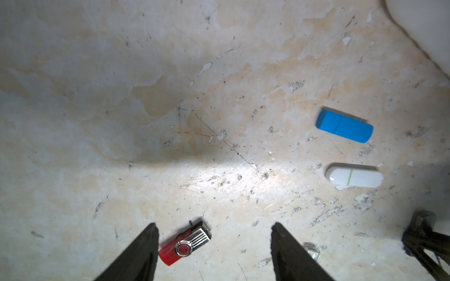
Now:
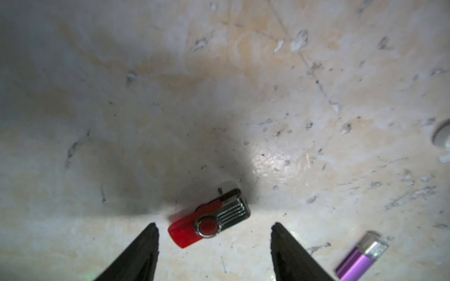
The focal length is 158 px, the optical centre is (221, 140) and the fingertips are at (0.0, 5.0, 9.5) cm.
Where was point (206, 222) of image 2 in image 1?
[182, 245]
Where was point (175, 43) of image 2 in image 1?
[153, 144]
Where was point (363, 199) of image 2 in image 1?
[292, 220]
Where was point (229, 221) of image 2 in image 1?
[197, 244]
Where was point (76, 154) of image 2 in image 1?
[100, 209]
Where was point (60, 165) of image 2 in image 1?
[90, 217]
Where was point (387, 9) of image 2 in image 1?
[267, 113]
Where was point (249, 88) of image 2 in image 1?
[198, 161]
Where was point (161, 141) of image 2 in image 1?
[150, 196]
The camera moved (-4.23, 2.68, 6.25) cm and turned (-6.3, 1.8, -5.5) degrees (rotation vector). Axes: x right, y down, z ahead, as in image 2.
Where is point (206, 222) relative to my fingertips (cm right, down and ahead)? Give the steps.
In image 1: (182, 245)
Lens distortion: small
With the camera's turn undone = (182, 245) rotated by (6.3, -1.8, 5.5) degrees = (171, 218)
Disparity in x = 171 - 206 = -35 px
Pixels from centre = 171 - 221 = -50 px
Depth = (focal length * move right - pixels from centre * move ahead) / disparity = (158 * (-4.23) - (-50) * 6.25) / (-35) = (-668.34 - (-312.5)) / (-35) = -355.84 / (-35) = 10.2 cm
Right of the camera: about -1.0 cm
Down from the camera: about 5.0 cm
Offset = (right, down, depth) - fingertips = (-1.0, 5.0, 10.2) - (0.0, 5.0, 9.5) = (-1.0, 0.0, 0.7) cm
Between the fingers? maybe
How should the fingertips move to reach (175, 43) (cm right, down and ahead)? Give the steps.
In image 1: (153, 144)
Lens distortion: small, but non-square pixels can throw off triangulation
Depth by eye: about 7.7 cm
Right of the camera: about -2.2 cm
Down from the camera: about -4.4 cm
Offset = (right, down, depth) - fingertips = (-2.2, -4.4, 7.7) - (0.0, 5.0, 9.5) = (-2.2, -9.4, -1.8) cm
Between the fingers? no
